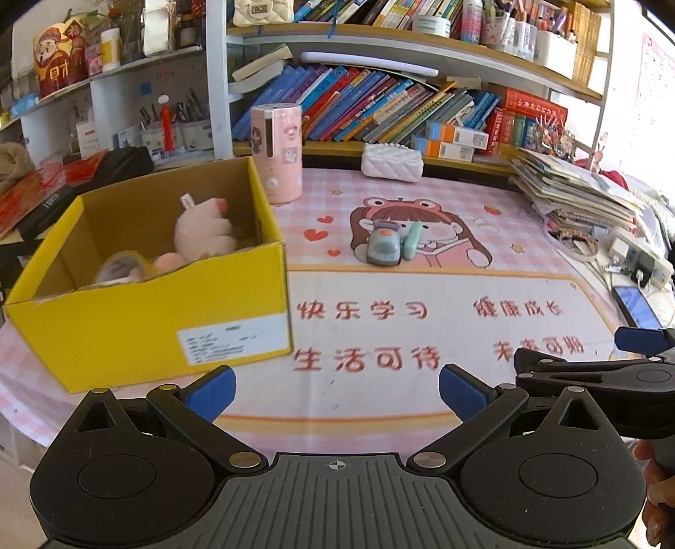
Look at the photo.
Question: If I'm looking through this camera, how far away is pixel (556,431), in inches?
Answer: It's 2.3 in away.

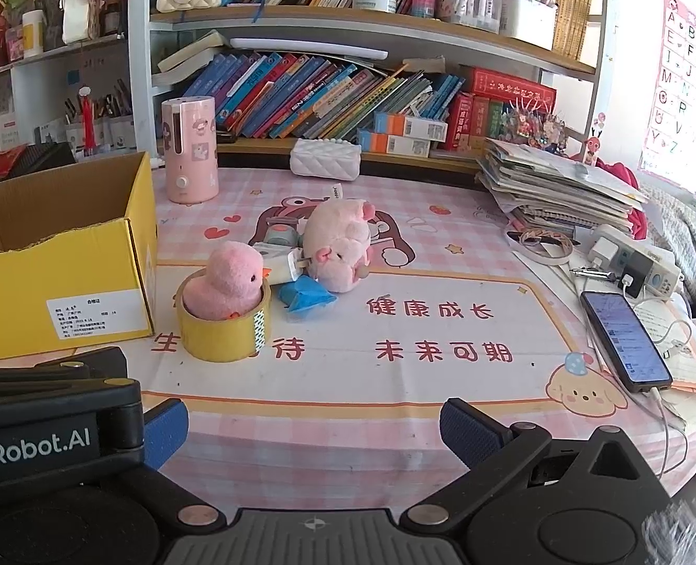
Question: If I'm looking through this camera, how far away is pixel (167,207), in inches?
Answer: It's 21.9 in away.

